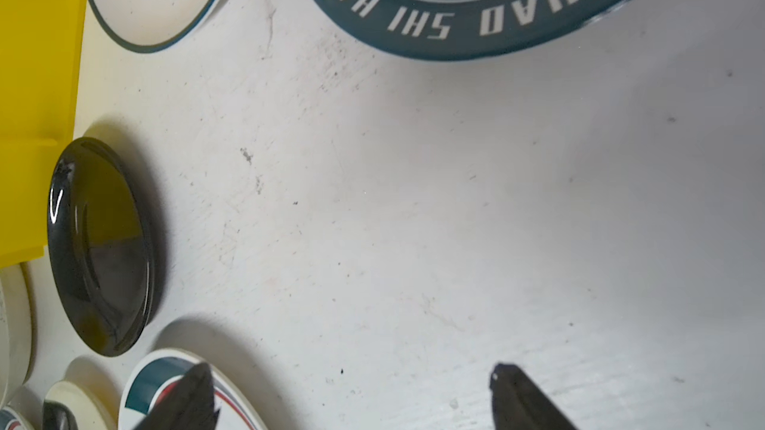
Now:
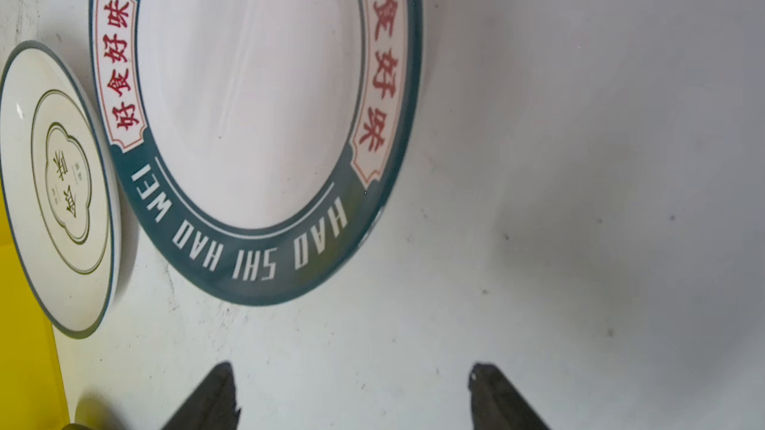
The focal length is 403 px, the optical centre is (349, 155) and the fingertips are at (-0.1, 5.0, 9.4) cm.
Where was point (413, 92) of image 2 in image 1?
out of view
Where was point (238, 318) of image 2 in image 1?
[346, 84]
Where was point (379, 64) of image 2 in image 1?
out of view
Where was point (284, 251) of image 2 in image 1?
[466, 18]
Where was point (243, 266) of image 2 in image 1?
[403, 21]
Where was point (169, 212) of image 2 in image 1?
out of view
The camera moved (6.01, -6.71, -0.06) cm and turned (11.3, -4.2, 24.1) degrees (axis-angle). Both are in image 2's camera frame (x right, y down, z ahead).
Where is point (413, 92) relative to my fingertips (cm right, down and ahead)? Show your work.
In image 1: out of view, so can't triangulate
Depth by eye ≈ 10.6 cm
Right of the camera = (x − centre x) × depth ÷ focal length = (413 − 349) × 10.6 ÷ 403 = 1.7 cm
Down from the camera = (y − centre y) × depth ÷ focal length = (92 − 155) × 10.6 ÷ 403 = -1.7 cm
From the fingertips = (right, down, depth) − fingertips = (1.7, -1.7, 10.6) − (-0.1, 5.0, 9.4) = (1.8, -6.7, 1.2) cm
If I closed now, would that point be between the fingertips? no
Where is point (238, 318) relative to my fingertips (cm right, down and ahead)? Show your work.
In image 1: (346, 84)
Lens distortion: small, but non-square pixels can throw off triangulation
Depth by eye ≈ 19.1 cm
Right of the camera ≈ -5.3 cm
Down from the camera ≈ 7.3 cm
From the fingertips = (right, down, depth) − fingertips = (-5.3, 7.3, 19.1) − (-0.1, 5.0, 9.4) = (-5.2, 2.3, 9.7) cm
If I closed now, would that point be between the fingertips? no
